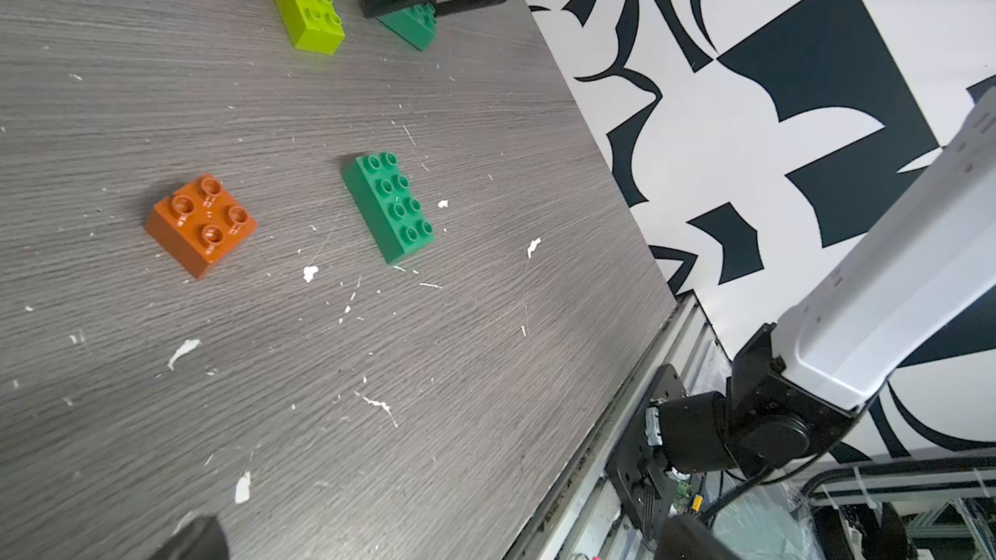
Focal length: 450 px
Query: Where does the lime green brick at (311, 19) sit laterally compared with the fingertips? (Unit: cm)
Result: 8.0cm left.
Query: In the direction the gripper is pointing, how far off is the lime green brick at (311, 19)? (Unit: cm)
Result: 27.5cm.
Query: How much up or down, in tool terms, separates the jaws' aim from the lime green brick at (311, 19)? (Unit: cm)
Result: 10.2cm up.
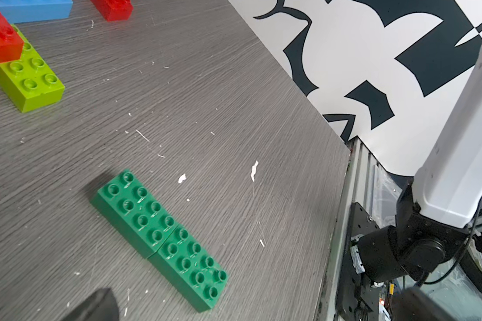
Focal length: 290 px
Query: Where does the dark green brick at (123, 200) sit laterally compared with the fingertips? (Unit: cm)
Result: 10.1cm left.
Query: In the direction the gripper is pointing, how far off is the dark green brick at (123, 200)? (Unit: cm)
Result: 12.4cm.
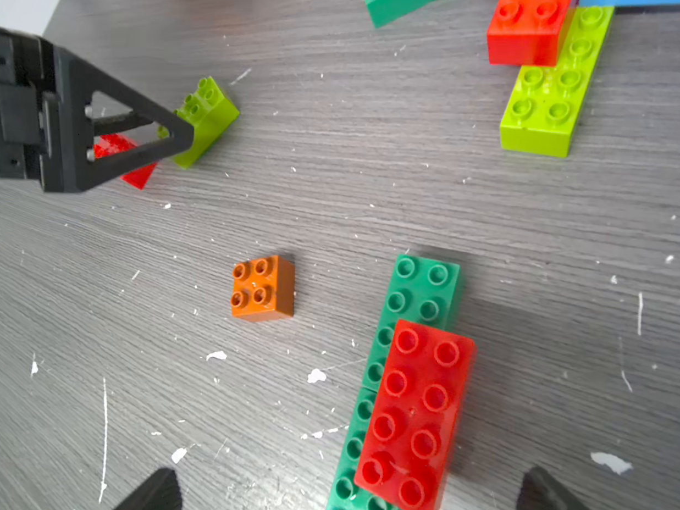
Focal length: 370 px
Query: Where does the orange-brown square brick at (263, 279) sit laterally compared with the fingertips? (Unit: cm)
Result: 5.6cm left.
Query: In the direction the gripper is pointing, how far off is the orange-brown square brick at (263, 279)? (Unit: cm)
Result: 13.1cm.
